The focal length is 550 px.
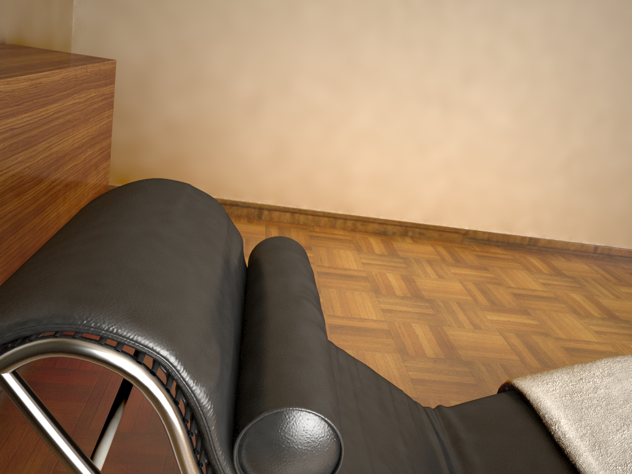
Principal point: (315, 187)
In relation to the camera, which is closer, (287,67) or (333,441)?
(333,441)

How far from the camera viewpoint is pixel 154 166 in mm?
3240

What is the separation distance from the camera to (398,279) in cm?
281

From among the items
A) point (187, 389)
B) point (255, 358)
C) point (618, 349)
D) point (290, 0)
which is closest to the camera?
point (187, 389)

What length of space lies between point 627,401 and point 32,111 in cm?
163

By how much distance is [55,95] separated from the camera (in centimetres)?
166

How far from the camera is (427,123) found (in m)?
3.32

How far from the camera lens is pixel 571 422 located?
1133 millimetres

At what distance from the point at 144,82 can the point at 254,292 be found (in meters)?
2.47

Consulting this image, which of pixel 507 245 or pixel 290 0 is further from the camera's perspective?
pixel 507 245

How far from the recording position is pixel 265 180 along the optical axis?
10.9 feet

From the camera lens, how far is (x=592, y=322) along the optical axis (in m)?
2.68

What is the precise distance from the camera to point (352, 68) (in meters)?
3.19

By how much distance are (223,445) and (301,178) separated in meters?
2.74

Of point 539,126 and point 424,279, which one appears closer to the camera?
point 424,279

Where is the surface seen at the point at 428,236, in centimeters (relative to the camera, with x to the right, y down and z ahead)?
(73, 31, 352)

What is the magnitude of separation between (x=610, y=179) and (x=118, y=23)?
316cm

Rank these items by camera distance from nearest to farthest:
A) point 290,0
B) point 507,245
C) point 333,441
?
point 333,441
point 290,0
point 507,245

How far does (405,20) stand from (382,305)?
5.40ft

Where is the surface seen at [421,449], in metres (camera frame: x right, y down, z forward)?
(0.21, 0.52, 1.08)

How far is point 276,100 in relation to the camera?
3.20 metres

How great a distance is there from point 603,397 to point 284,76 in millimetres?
2407

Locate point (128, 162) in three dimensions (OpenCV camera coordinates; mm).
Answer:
(-1106, -149, 3218)
